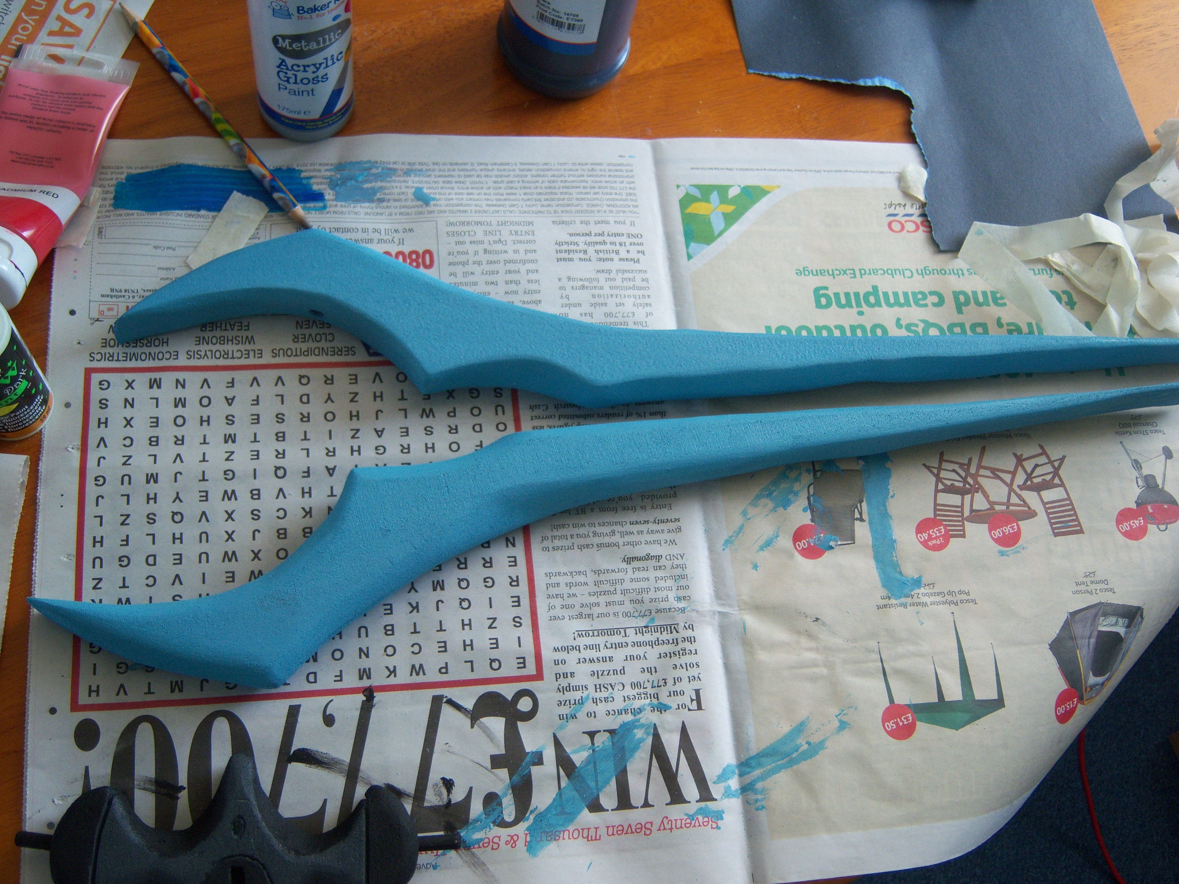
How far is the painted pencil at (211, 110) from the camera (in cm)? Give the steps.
Edges: (121, 4), (308, 226)
Real size across the view ≈ 14.3 cm
Size in the image = √((308 - 121)² + (226 - 4)²) = 290 px
Focal length ≈ 1220 px
Depth = focal length · real size / size in the image = 1220 · 14.3 / 290 = 60.2 cm
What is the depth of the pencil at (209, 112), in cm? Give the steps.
Edges: (121, 4), (308, 227)
Real size across the view ≈ 14.3 cm
Size in the image = √((308 - 121)² + (227 - 4)²) = 291 px
Depth = focal length · real size / size in the image = 1220 · 14.3 / 291 = 60.0 cm
